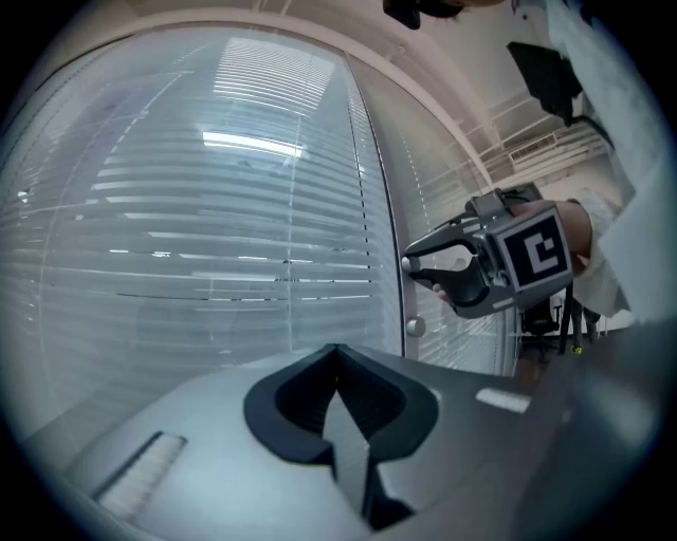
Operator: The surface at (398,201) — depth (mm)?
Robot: around 258 millimeters
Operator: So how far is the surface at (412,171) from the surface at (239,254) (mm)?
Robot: around 375 millimeters
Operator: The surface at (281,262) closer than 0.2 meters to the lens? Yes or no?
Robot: yes
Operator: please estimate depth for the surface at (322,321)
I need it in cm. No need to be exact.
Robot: around 17 centimeters
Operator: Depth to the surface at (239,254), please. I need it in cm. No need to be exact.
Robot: around 14 centimeters
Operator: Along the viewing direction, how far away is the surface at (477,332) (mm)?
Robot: around 346 millimeters
